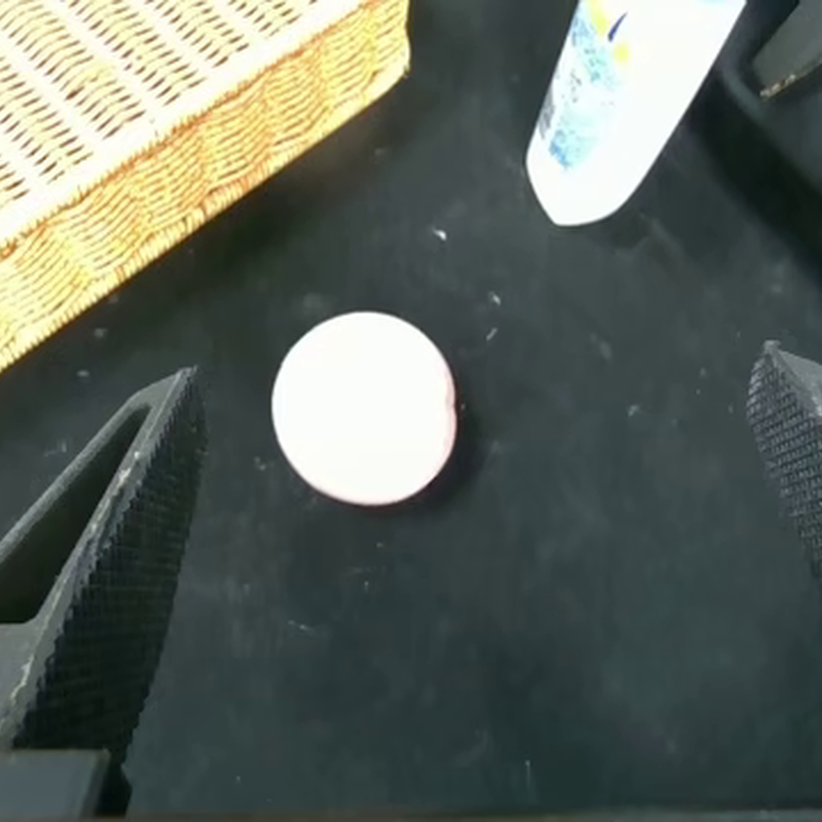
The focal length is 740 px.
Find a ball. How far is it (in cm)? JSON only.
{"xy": [364, 407], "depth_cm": 25.6}
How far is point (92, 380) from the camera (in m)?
0.289
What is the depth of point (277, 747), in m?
0.254
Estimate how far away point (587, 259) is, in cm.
32.0
